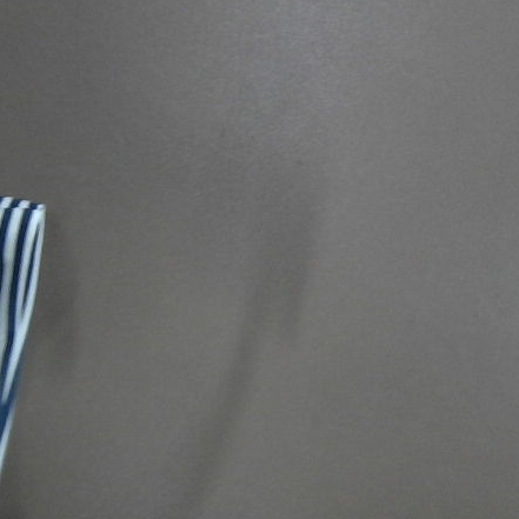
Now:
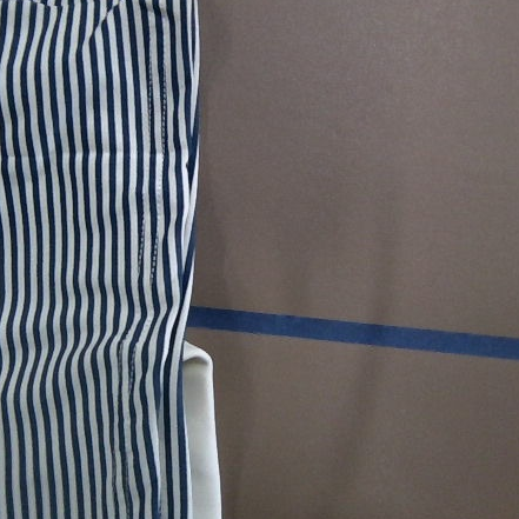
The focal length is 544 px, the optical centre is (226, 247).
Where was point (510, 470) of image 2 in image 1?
out of view
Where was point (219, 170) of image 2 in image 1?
[32, 444]
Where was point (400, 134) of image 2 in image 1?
[254, 423]
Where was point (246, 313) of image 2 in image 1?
out of view
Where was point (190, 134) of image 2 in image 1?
[1, 404]
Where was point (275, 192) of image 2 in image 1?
[99, 478]
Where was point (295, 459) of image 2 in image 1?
out of view
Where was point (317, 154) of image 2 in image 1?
[156, 436]
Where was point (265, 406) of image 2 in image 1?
out of view
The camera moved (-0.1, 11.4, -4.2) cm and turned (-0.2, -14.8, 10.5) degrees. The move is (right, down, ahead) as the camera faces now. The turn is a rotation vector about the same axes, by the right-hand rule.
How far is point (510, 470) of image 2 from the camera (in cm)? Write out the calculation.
Match in image 1: out of view, so can't triangulate
Depth: about 24.4 cm
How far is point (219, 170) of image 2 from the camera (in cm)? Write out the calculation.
Match in image 1: (32, 444)
Lens distortion: small
With the camera's turn undone = (32, 444) rotated by (0.2, 14.8, -10.5) degrees = (216, 451)
Disparity in y = 451 - 170 = 281 px
Pixels from centre = 451 - 247 = 204 px
Depth = (focal length * move down - pixels from centre * move ahead) / disparity = (544 * 11.4 - 204 * (-4.2)) / 281 = (6201.6 - (-856.8)) / 281 = 7058.4 / 281 = 25.1 cm
